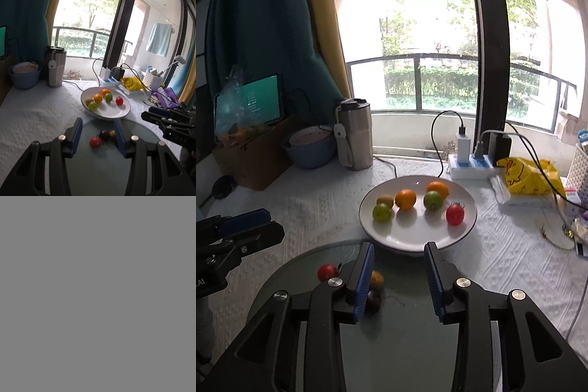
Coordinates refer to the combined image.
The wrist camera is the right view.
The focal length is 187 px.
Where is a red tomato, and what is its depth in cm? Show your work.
Pixel: (455, 214)
Edges: (455, 202), (455, 226)
Size in pixels = 226 - 202 = 24 px
True size ~ 3.4 cm
Distance = focal length * true size / size in pixels = 187 * 3.4 / 24 = 26.5 cm
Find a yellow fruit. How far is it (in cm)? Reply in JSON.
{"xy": [377, 279], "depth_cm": 19.6}
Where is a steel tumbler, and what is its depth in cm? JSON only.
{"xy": [356, 136], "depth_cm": 38.1}
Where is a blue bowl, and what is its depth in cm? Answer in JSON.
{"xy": [310, 149], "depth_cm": 40.1}
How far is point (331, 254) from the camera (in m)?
0.251
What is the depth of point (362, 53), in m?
1.476
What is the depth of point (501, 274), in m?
0.202
